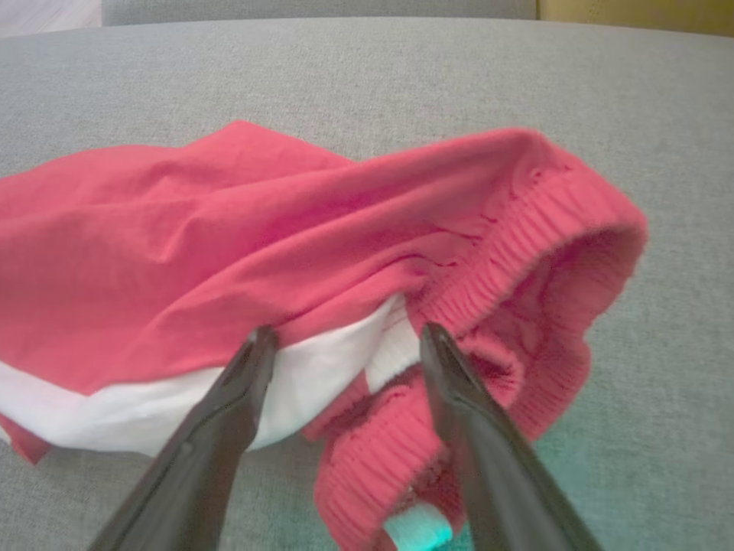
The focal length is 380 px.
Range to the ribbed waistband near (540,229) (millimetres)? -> 95
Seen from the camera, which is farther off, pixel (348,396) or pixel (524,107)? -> pixel (524,107)
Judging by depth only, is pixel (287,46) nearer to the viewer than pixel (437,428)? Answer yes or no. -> no
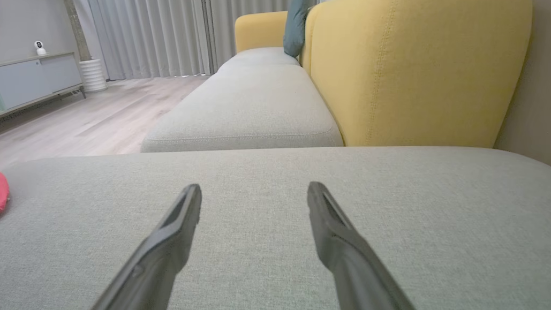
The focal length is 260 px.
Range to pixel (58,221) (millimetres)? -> 311
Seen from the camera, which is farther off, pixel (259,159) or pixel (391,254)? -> pixel (259,159)
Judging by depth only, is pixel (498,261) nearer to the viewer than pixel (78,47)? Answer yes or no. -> yes
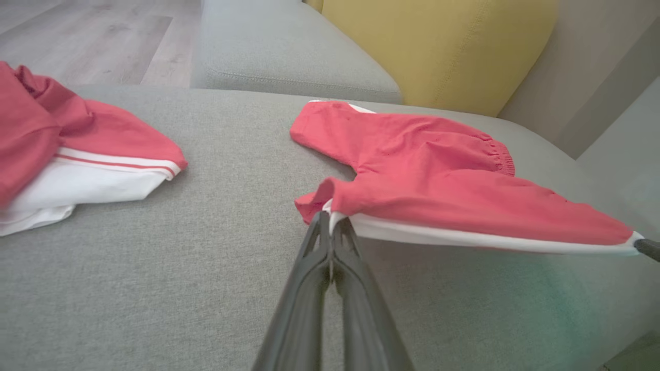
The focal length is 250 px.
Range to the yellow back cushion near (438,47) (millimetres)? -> 667
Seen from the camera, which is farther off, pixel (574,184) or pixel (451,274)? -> pixel (574,184)
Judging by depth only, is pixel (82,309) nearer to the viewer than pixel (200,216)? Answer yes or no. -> yes
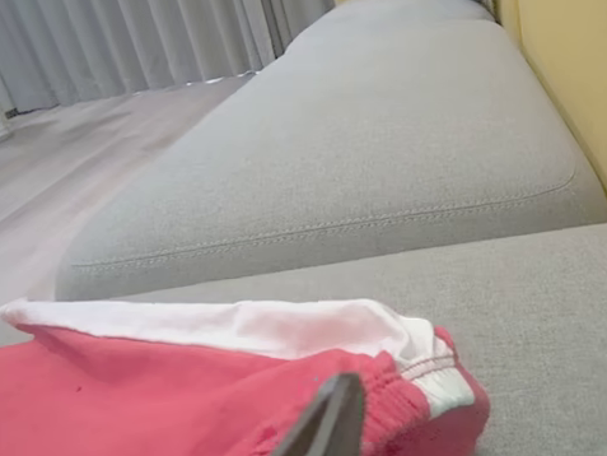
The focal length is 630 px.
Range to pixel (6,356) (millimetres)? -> 360
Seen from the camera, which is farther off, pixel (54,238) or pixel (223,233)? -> pixel (54,238)
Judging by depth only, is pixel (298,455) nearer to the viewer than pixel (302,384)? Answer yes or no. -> yes
